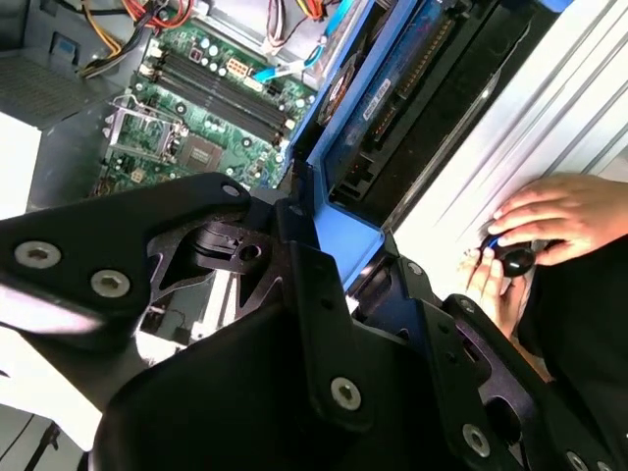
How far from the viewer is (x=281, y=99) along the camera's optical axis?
0.393m

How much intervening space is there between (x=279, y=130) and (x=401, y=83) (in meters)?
0.298

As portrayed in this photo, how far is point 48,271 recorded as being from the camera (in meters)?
0.062

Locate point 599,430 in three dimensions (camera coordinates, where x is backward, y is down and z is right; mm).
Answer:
(-608, 312, 453)

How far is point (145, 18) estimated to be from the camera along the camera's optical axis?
0.320m

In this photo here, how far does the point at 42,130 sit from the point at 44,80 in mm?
89

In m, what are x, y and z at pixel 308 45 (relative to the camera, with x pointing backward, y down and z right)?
(-0.380, -0.184, -0.004)

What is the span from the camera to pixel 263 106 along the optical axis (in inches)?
15.49

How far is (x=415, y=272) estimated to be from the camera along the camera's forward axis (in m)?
0.125

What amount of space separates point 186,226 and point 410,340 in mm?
61

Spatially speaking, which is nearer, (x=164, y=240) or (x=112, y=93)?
(x=164, y=240)

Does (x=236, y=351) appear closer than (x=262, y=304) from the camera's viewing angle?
Yes

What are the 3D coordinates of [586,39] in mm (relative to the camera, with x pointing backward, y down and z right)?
(-389, -196, 277)

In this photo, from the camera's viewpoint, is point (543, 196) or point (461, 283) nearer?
point (543, 196)

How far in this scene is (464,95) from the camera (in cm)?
11.7

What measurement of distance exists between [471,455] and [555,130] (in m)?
0.472

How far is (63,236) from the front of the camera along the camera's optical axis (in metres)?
0.069

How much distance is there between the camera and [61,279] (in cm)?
6.2

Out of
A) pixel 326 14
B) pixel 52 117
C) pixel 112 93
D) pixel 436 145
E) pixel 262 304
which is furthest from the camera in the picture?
pixel 112 93

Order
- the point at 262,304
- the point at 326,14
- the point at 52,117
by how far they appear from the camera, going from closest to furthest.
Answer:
the point at 262,304 < the point at 52,117 < the point at 326,14

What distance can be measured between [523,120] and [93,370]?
1.572 ft

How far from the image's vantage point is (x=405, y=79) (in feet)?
0.389

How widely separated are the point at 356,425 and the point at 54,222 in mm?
64
